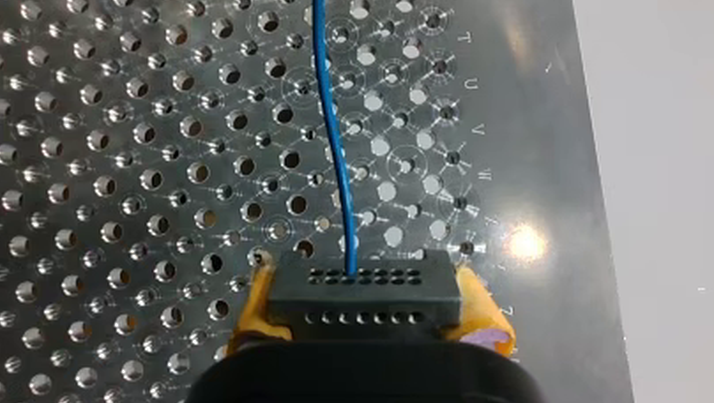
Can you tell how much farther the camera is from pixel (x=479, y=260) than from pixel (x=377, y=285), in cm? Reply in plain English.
Taking pixel (x=377, y=285) as the reference, pixel (x=479, y=260) is farther away by 11.5cm.

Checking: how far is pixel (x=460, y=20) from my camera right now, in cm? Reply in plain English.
In this image, the depth of pixel (x=460, y=20) is roughly 23.4cm.

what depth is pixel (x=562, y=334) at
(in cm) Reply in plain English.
From the viewpoint of this photo, pixel (x=562, y=334) is 22.9cm away.

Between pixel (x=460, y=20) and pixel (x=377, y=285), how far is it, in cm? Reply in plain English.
The distance separating pixel (x=377, y=285) and pixel (x=460, y=20) is roughly 15.9cm.

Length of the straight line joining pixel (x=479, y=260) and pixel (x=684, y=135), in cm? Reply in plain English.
The distance separating pixel (x=479, y=260) and pixel (x=684, y=135) is roughly 10.5cm.

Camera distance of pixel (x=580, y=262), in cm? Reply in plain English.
Seen from the camera, pixel (x=580, y=262) lies at a depth of 23.1cm.

